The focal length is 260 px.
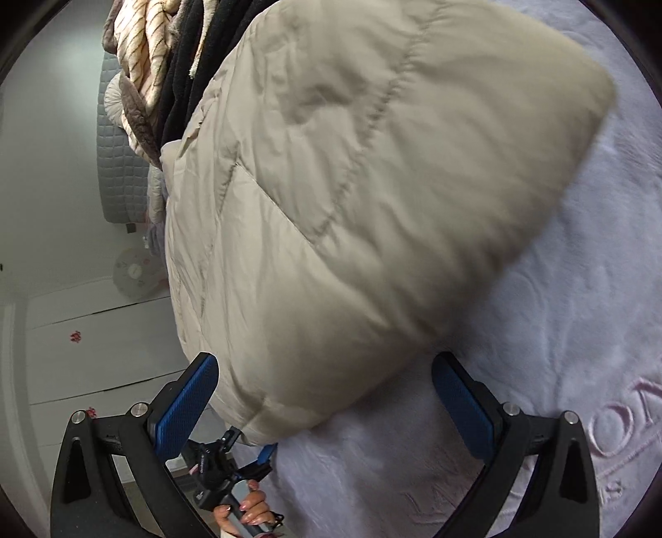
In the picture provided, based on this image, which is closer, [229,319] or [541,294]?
[541,294]

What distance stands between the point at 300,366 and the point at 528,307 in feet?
0.273

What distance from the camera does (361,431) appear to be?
15.5cm

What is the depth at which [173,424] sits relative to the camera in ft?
0.203

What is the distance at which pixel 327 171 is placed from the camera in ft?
0.200

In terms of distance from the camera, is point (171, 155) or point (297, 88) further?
point (171, 155)

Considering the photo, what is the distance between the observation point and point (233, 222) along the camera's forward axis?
9.1cm

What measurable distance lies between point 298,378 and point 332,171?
0.233ft

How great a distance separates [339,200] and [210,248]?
0.251 feet

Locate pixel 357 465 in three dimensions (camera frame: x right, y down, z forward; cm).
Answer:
(2.4, 15.3, 16.5)

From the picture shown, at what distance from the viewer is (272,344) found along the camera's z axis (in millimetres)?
86

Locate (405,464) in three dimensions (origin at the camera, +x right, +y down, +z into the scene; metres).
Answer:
(0.049, 0.116, 0.122)

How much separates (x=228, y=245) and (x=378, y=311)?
0.219ft

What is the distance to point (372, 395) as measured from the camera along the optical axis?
5.55 inches

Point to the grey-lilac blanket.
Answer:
(579, 330)

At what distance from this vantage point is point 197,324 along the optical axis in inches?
6.32

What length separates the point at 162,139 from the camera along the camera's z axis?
272mm

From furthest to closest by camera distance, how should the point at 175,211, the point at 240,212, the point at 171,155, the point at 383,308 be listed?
the point at 171,155 > the point at 175,211 > the point at 240,212 > the point at 383,308
